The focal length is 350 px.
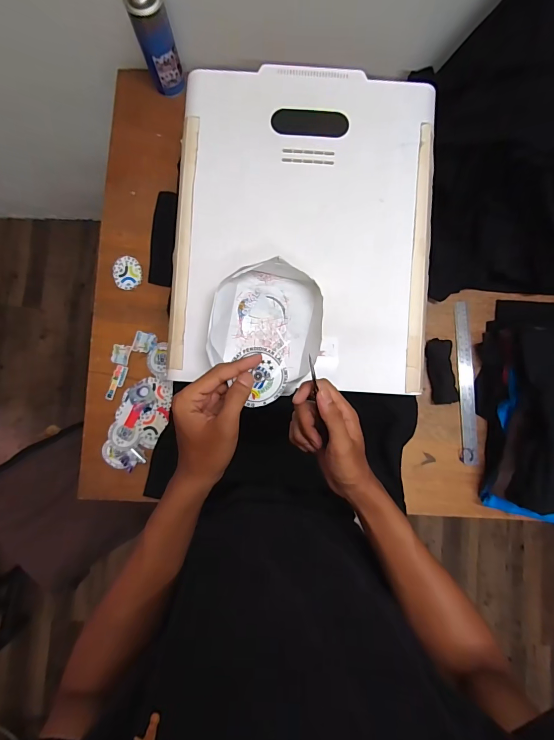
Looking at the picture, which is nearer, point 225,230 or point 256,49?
point 225,230

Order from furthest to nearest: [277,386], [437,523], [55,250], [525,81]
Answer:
[55,250] > [437,523] > [525,81] > [277,386]

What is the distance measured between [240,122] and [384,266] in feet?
1.064

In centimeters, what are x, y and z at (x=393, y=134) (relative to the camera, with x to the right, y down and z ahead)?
(18.7, -37.6, 56.8)

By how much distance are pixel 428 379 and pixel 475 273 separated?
218 mm

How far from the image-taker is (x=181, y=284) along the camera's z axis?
55.9 cm

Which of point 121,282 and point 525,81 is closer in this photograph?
point 525,81

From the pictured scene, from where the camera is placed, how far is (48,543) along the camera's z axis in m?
0.911

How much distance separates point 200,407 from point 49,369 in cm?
153.0

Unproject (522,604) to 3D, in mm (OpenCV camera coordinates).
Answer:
(1002, 956, 1426)

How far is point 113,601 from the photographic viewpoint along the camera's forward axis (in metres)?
0.345

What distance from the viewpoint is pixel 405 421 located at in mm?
672

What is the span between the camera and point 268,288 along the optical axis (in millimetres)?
552

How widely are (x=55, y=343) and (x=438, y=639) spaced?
172.7 centimetres

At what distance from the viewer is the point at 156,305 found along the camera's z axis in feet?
2.401

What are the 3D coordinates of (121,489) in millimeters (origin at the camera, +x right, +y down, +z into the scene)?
(-304, 234, 696)

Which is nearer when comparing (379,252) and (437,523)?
(379,252)

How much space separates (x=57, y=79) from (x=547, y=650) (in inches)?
122.70

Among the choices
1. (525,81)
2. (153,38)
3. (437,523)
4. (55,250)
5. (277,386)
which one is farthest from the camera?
(55,250)

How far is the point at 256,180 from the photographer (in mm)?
571

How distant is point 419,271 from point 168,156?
0.587m

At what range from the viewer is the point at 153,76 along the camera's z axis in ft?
2.389

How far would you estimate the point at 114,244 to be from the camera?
73.1 cm
